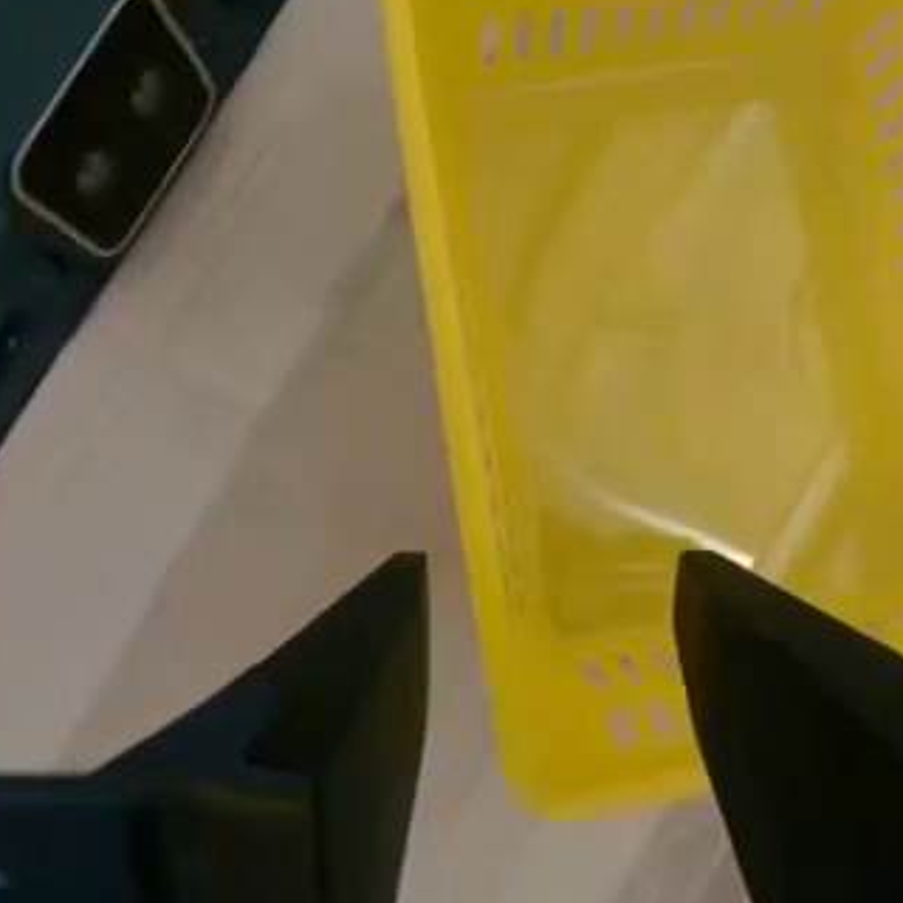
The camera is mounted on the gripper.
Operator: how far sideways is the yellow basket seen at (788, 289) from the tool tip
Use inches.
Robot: 2.4 right
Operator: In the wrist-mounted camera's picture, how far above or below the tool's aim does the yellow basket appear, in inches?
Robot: 0.6 up
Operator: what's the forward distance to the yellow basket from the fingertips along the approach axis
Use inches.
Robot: 4.0
